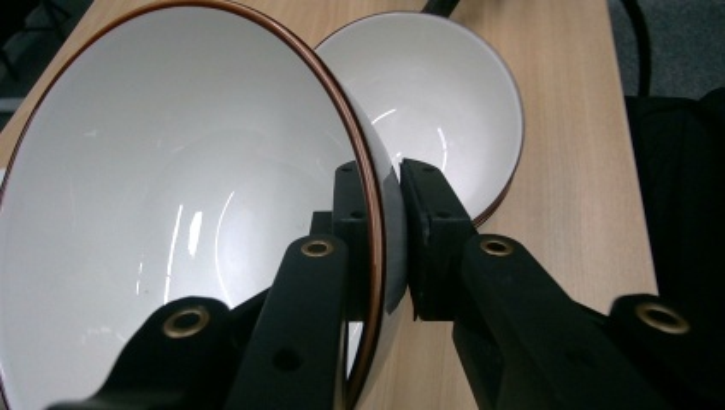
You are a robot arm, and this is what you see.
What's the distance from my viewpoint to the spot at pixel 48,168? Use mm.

Approximately 148 mm

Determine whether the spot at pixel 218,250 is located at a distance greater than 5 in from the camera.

Yes

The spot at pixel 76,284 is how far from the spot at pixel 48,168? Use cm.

Approximately 5.0 cm

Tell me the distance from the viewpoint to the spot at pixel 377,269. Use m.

Approximately 0.080 m

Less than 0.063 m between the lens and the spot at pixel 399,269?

No

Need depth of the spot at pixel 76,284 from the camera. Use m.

Approximately 0.158 m

